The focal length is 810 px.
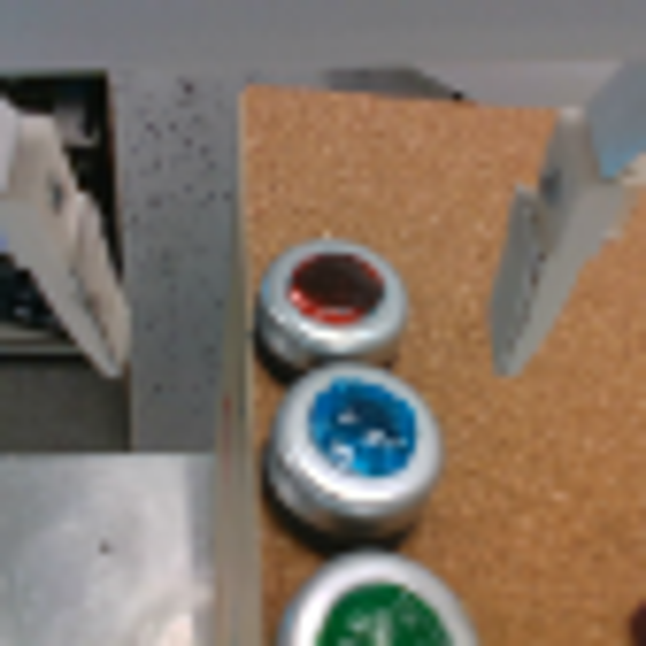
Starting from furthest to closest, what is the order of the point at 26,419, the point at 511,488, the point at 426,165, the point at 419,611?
the point at 26,419 > the point at 426,165 > the point at 511,488 > the point at 419,611

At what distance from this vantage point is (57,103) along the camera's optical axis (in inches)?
75.99

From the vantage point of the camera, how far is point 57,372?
203.4 centimetres

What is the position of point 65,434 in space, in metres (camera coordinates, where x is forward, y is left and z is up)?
(1.922, 0.628, -0.261)

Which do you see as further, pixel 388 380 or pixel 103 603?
pixel 103 603

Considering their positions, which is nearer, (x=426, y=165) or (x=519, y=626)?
(x=519, y=626)

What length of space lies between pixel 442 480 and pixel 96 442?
5.556 feet

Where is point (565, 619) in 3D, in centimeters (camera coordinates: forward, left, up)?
(31.6, -9.0, -11.4)

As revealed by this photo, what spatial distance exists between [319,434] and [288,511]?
43 millimetres

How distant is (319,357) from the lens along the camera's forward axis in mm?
349

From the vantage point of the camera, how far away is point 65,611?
75.3cm

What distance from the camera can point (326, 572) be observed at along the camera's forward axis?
0.937 feet

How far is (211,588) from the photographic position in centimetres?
76.4

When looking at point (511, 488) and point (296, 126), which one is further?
point (296, 126)

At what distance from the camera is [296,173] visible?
47.0cm

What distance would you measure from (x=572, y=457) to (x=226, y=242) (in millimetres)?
1140

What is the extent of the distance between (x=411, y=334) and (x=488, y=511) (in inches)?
3.88

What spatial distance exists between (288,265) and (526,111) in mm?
261

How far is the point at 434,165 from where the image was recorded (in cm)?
49.3

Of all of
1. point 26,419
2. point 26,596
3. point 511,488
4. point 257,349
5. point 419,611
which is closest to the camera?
point 419,611

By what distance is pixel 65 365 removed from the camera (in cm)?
205.0

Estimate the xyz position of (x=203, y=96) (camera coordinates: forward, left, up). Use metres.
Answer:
(1.232, 0.193, 0.347)

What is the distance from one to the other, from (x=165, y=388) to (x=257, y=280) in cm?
136.0
